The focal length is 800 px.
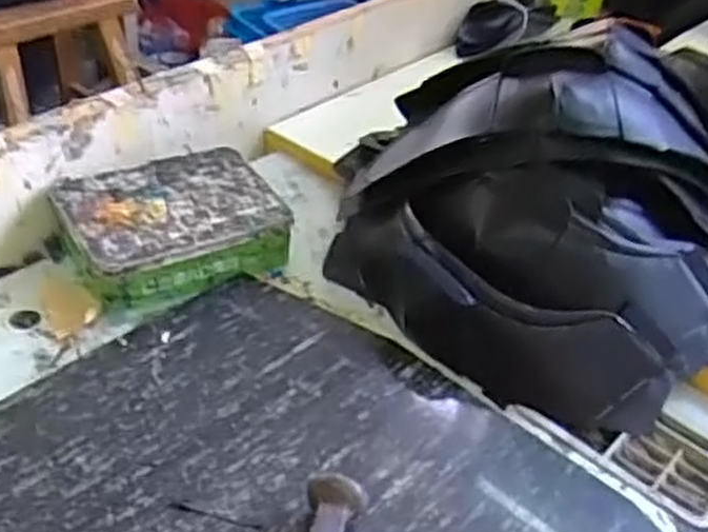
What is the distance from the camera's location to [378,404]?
0.503m

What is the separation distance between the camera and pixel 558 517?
449 mm

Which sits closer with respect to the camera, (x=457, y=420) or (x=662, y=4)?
(x=457, y=420)

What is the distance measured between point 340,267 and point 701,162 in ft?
0.898

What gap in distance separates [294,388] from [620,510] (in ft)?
0.698

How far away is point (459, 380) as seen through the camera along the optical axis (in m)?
0.549

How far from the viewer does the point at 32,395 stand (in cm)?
48.0

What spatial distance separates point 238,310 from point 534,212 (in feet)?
0.695

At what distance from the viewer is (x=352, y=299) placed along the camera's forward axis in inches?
24.13

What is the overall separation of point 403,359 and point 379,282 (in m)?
0.089

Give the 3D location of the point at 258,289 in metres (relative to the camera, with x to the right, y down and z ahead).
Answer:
(-0.068, 0.018, 0.579)

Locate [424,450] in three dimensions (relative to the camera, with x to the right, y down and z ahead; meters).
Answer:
(0.043, 0.113, 0.478)

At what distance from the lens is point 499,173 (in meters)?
0.568

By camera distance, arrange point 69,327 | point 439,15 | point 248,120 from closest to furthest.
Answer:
point 69,327 < point 248,120 < point 439,15

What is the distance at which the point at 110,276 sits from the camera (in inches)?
21.43

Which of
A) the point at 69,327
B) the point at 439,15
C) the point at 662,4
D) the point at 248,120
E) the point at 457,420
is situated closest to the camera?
the point at 457,420

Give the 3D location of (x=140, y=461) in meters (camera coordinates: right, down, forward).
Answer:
(-0.121, 0.111, 0.447)

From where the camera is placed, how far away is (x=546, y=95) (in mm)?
558

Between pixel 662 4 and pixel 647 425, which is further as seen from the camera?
pixel 662 4

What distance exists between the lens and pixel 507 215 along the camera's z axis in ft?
1.815

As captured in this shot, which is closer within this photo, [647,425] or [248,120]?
[647,425]

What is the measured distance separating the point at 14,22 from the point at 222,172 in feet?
3.686

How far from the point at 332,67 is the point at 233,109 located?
0.139m
